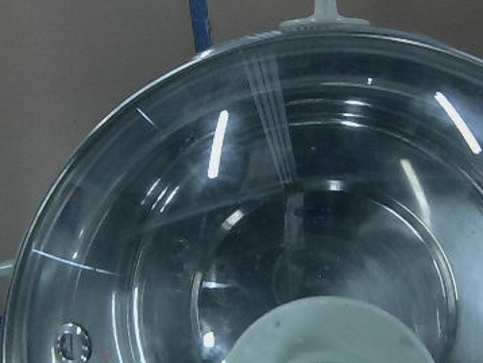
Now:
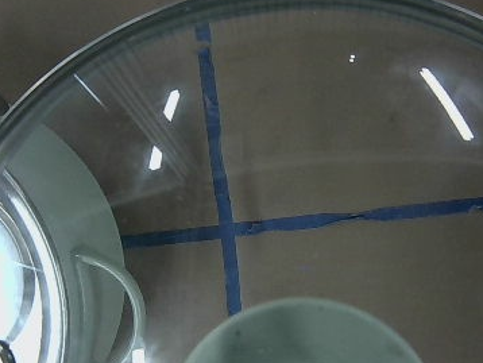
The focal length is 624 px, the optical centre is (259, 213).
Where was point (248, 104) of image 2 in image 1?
out of view
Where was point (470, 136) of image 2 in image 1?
out of view
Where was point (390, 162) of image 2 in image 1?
out of view
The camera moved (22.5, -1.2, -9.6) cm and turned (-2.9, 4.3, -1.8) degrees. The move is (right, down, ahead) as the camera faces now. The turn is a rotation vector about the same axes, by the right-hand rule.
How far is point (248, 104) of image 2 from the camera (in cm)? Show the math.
Same point in image 1: out of view, so can't triangulate
Depth ≈ 42.3 cm
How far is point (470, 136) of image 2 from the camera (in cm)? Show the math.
Same point in image 1: out of view, so can't triangulate
Depth ≈ 42.6 cm
